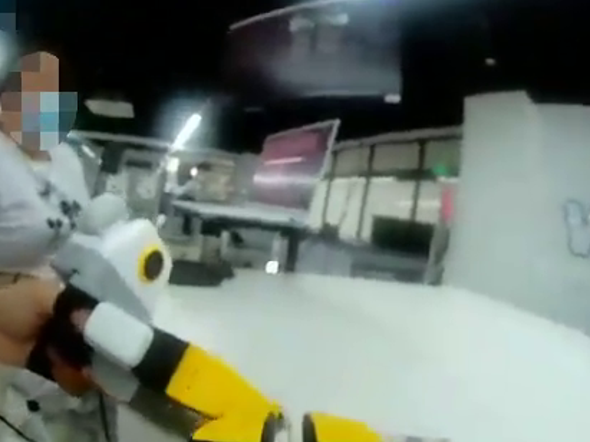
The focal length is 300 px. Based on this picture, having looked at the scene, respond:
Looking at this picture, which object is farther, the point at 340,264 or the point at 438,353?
the point at 340,264

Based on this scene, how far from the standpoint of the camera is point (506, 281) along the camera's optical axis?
2.101m

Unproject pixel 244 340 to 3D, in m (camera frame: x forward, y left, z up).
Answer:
(0.298, 0.052, -0.125)

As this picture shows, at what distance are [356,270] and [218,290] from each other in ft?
6.629

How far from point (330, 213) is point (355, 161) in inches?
38.62

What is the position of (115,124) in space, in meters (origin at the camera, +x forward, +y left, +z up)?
(4.318, 2.941, 1.763)

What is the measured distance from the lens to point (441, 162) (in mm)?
3483

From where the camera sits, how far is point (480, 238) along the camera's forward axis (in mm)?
2410

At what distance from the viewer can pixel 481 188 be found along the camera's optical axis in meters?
2.486

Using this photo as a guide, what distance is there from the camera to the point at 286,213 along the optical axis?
0.742 m

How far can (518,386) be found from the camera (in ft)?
0.849

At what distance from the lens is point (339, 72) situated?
68.6 centimetres

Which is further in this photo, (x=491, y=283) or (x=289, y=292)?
(x=491, y=283)

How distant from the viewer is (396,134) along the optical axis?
4030mm

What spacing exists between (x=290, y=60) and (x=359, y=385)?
79.5 centimetres

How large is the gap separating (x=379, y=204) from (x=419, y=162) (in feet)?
2.857

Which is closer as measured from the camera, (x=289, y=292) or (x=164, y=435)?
(x=164, y=435)

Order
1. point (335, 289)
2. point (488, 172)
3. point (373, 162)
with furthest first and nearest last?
point (373, 162) > point (488, 172) > point (335, 289)

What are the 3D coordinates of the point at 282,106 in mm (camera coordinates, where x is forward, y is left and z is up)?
(794, 31, 315)

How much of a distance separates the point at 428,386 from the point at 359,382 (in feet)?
0.255

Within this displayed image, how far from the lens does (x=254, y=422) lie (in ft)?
0.286

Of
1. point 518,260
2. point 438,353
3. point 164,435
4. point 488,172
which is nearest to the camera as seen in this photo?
point 164,435

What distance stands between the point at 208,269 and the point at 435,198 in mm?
3522
